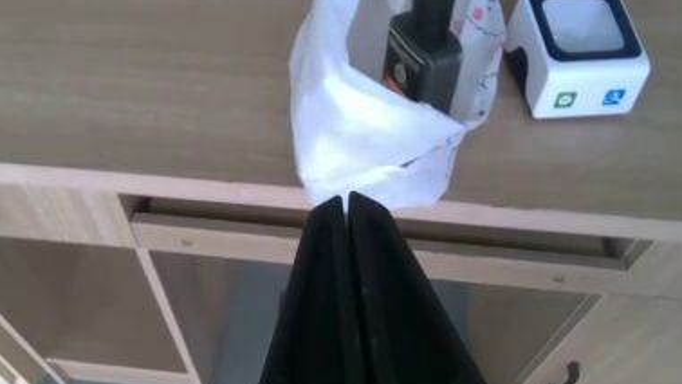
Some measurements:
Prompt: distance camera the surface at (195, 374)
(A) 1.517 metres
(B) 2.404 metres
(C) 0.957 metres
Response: (C)

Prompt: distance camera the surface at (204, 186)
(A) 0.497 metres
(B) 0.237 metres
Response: (A)

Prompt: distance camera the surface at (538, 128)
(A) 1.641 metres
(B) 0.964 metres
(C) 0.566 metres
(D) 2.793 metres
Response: (C)

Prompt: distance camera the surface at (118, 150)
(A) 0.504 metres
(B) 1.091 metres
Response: (A)

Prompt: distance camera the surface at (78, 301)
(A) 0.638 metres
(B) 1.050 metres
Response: (B)

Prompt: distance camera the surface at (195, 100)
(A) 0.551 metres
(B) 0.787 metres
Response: (A)

